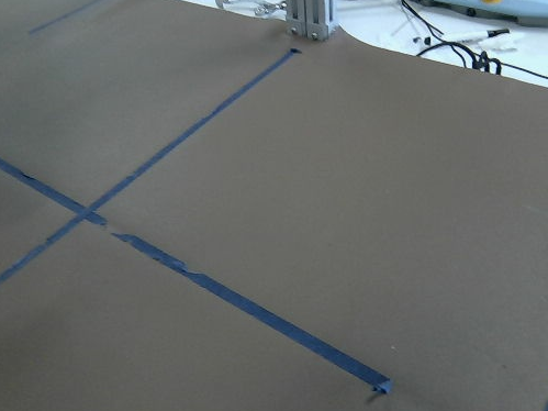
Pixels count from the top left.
How far is the surface at (201,51) from me, looking through this camera? No need to be exact.
Answer:
around 68 centimeters
How far is the surface at (129,80) from me, looking through this camera? No need to be exact.
Answer:
around 64 centimeters
How far is the surface at (498,26) from me, looking through this camera? No need to be exact.
Answer:
around 86 centimeters
How far is the surface at (280,209) from me, looking through this camera? No need to be exact.
Answer:
around 45 centimeters
How far is the surface at (286,340) from me, looking through this camera? No need to be exact.
Answer:
around 36 centimeters
